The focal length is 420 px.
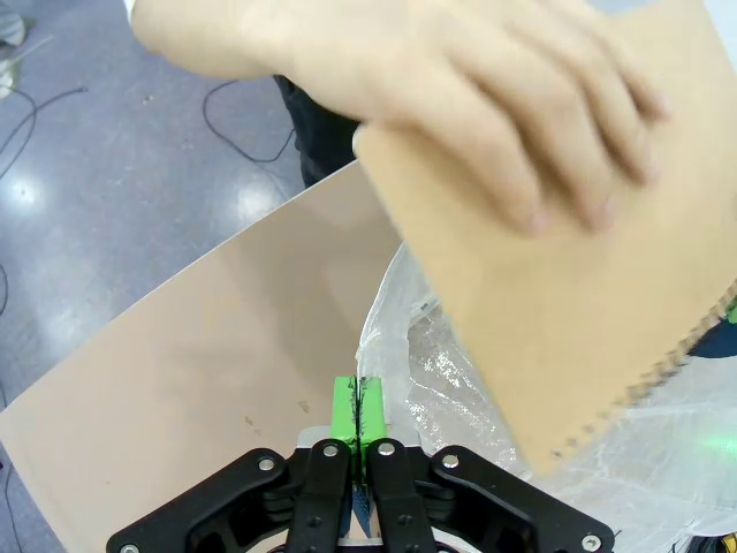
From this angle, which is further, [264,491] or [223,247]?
[223,247]

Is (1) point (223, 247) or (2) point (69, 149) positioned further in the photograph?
(2) point (69, 149)

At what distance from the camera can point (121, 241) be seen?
125.4 cm

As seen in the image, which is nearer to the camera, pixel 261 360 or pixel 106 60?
pixel 261 360

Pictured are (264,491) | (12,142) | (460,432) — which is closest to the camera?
(264,491)

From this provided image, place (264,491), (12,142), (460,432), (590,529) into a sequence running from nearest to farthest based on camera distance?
(590,529), (264,491), (460,432), (12,142)

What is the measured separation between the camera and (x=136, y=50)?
4.555ft

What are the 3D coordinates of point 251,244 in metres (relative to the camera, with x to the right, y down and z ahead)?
(-0.115, -0.043, 0.429)

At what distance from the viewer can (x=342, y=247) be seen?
43.8cm

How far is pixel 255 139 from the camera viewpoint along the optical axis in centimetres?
136.1

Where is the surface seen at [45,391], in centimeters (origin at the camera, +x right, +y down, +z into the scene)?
(-36.6, 12.3, 37.7)

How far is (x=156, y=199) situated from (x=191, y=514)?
4.658ft

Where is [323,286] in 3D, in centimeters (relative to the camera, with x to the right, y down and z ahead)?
(-3.9, 0.1, 42.9)

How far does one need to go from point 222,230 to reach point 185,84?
639 millimetres

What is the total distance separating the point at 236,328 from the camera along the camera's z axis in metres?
0.412

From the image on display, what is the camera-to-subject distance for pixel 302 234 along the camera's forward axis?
1.433ft

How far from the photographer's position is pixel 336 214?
444 millimetres

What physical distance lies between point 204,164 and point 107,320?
62.4cm

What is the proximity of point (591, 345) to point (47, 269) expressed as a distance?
162.2 centimetres

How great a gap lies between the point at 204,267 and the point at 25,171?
152.4cm

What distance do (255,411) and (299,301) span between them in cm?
12.2

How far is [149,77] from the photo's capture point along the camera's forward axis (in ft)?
4.492

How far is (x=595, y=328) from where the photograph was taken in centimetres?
15.3
